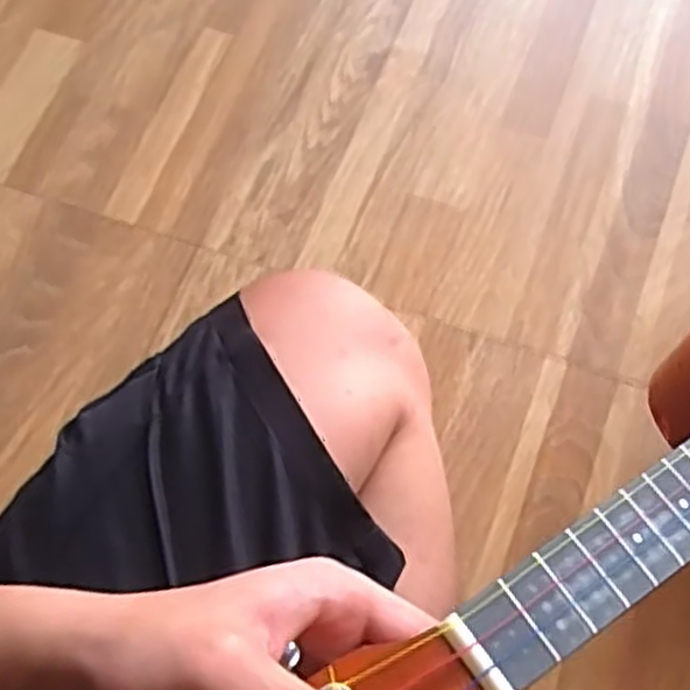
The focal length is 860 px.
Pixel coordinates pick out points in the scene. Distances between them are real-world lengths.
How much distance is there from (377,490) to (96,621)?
0.185 meters

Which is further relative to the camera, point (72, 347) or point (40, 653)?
point (72, 347)

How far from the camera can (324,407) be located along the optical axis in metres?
0.444

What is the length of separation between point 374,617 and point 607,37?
0.568 meters

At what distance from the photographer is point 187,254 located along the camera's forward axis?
26.71 inches

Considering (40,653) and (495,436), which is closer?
(40,653)

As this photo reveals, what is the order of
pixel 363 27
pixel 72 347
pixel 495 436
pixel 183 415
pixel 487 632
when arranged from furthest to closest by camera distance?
1. pixel 363 27
2. pixel 72 347
3. pixel 495 436
4. pixel 183 415
5. pixel 487 632

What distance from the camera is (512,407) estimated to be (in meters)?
0.598

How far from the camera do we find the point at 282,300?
0.482 m

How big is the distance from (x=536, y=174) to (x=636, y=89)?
0.116 m

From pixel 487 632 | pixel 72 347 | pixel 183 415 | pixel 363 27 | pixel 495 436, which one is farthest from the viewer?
pixel 363 27

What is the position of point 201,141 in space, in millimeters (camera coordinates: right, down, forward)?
(-111, -160, 707)

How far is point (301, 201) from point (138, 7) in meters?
0.244

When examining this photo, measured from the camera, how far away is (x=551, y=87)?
2.267 ft

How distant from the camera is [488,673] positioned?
279mm

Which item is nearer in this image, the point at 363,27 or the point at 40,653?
the point at 40,653

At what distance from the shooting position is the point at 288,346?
1.498 feet

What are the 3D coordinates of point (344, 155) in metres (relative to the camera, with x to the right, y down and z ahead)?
(0.002, -0.149, 0.694)

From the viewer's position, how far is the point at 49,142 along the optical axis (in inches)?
28.53

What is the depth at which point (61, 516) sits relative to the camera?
1.427 ft

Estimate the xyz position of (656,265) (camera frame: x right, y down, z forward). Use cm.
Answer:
(23.6, -6.0, 63.2)

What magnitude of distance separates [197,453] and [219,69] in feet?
1.345

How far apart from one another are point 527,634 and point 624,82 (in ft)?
1.741
